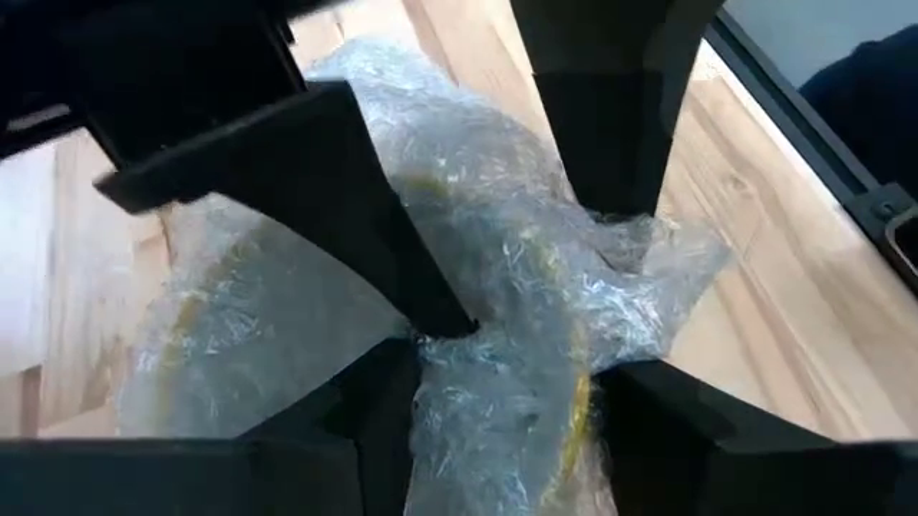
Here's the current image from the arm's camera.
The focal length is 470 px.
Query: Give me the fingertip distance to the bubble wrap located at <578, 287>.
Result: The fingertips are 3.3 centimetres from the bubble wrap located at <578, 287>.
